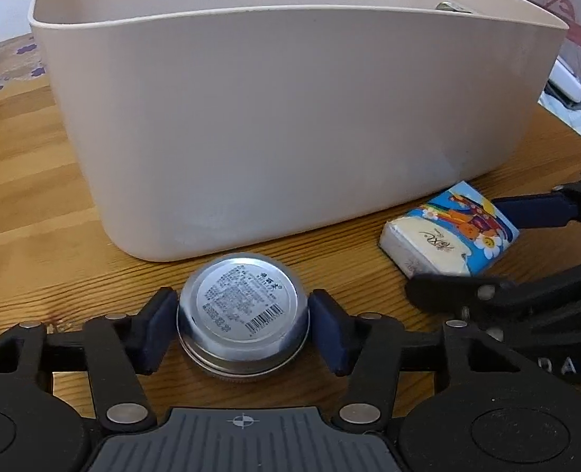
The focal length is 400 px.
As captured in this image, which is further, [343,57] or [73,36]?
[343,57]

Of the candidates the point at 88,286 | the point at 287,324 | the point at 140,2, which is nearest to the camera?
the point at 287,324

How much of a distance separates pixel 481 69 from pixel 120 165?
147 mm

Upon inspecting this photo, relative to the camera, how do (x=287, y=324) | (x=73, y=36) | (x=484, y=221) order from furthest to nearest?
1. (x=484, y=221)
2. (x=287, y=324)
3. (x=73, y=36)

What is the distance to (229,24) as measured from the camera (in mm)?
93

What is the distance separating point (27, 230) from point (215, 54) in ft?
0.513

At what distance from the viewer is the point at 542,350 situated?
3.87 inches

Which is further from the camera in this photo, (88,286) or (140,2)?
(140,2)

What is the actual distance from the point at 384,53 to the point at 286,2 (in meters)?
0.208

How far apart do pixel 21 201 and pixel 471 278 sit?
0.787 ft

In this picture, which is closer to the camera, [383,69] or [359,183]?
[383,69]

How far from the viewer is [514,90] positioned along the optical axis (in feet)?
0.556

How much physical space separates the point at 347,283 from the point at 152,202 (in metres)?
0.095

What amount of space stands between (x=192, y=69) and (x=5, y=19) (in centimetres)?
52.0

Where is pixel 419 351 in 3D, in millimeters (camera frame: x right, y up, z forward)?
(34, -30, 95)

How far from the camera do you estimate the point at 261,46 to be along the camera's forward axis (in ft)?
0.331

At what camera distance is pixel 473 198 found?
7.81 inches

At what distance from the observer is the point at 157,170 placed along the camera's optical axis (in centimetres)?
12.5

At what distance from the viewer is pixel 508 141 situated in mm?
215

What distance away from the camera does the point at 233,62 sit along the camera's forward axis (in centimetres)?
10.2

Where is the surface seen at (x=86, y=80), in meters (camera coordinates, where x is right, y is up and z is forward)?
(-0.056, 0.043, 0.093)

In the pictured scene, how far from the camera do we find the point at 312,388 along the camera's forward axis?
14.5cm

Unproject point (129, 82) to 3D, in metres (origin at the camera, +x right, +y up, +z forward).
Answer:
(-0.044, 0.042, 0.096)
